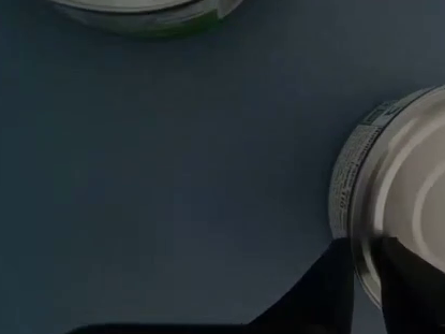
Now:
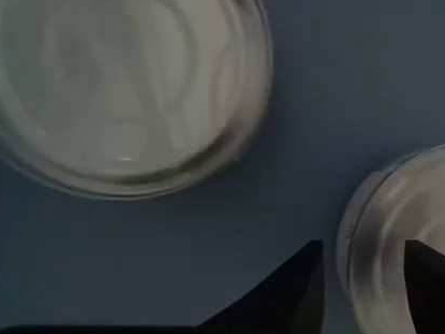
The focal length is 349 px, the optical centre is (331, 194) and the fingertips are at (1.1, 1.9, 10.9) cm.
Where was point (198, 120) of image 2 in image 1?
out of view
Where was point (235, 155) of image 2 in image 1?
[218, 6]
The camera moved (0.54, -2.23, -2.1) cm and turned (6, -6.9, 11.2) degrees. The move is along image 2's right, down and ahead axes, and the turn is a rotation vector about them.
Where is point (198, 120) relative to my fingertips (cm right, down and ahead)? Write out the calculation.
In image 1: out of view, so can't triangulate
Depth by eye ≈ 10.5 cm
Right of the camera = (x − centre x) × depth ÷ focal length = (198 − 331) × 10.5 ÷ 349 = -4.0 cm
Down from the camera = (y − centre y) × depth ÷ focal length = (120 − 194) × 10.5 ÷ 349 = -2.2 cm
From the fingertips = (right, down, depth) − fingertips = (-4.0, -2.2, 10.5) − (1.1, 1.9, 10.9) = (-5.1, -4.1, -0.4) cm
Is that point where the fingertips would close? no
